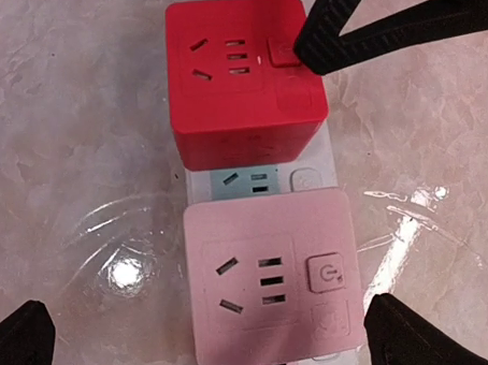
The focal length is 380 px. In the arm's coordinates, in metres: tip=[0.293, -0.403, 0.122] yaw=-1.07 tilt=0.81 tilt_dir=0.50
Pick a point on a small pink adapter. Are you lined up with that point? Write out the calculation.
Small pink adapter: at (274, 274)
Where the gripper would land if it went straight down: (208, 314)
Error right in the picture ≈ 0.023 m
Error up in the picture ≈ 0.013 m
Picture right, in the arm's axes = (cos(yaw), sin(yaw)) = (cos(-1.07), sin(-1.07)) = (0.480, -0.877)
Picture up, in the arm's axes = (-sin(yaw), cos(yaw)) = (0.877, 0.480)
Move = error right * picture right + error up * picture up = 0.023 * (0.480, -0.877) + 0.013 * (0.877, 0.480) = (0.022, -0.014) m
Goal = tip + move = (0.293, -0.403) + (0.022, -0.014) = (0.315, -0.417) m
Length of the move = sqrt(0.022^2 + (-0.014)^2) = 0.026 m
Lined up (within 0.02 m)? 0.026 >= 0.02, so no
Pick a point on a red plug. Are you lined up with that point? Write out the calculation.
Red plug: at (248, 106)
Where the gripper would land if it went straight down: (208, 314)
Error right in the picture ≈ 0.017 m
Error up in the picture ≈ 0.072 m
Picture right, in the arm's axes = (cos(yaw), sin(yaw)) = (cos(-1.07), sin(-1.07)) = (0.480, -0.877)
Picture up, in the arm's axes = (-sin(yaw), cos(yaw)) = (0.877, 0.480)
Move = error right * picture right + error up * picture up = 0.017 * (0.480, -0.877) + 0.072 * (0.877, 0.480) = (0.071, 0.020) m
Goal = tip + move = (0.293, -0.403) + (0.071, 0.020) = (0.364, -0.383) m
Length of the move = sqrt(0.071^2 + 0.020^2) = 0.074 m
Lined up (within 0.02 m)? 0.074 >= 0.02, so no
